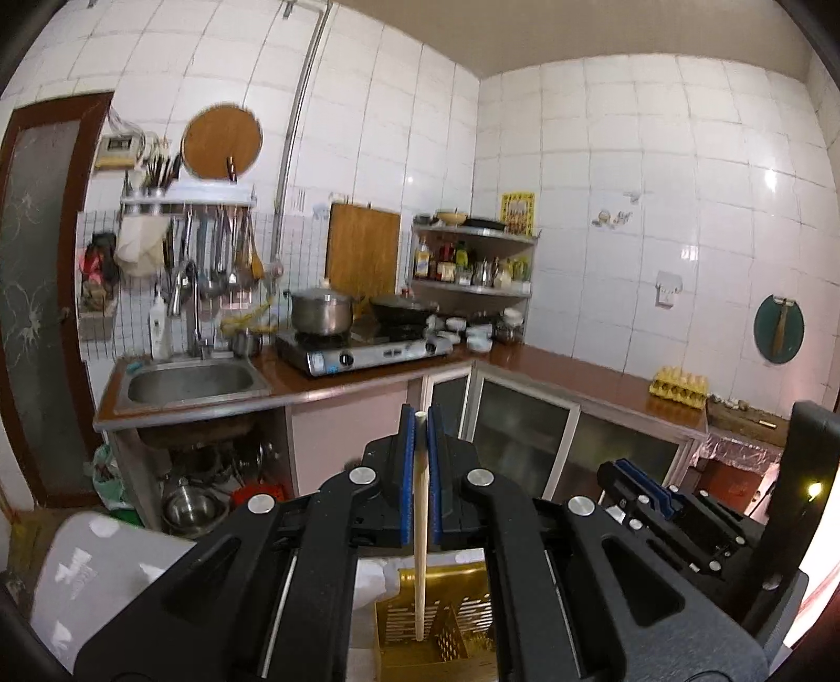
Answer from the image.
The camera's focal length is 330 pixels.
**Question:** Would a gripper starting at the left edge of the image have more or less risk of hitting the yellow egg tray near (675, 384) than one at the right edge?
**Answer:** less

**Question:** Where, left or right, would the yellow egg tray near (675, 384) be in a top-bottom flipped copy of the picture?
**Answer:** right

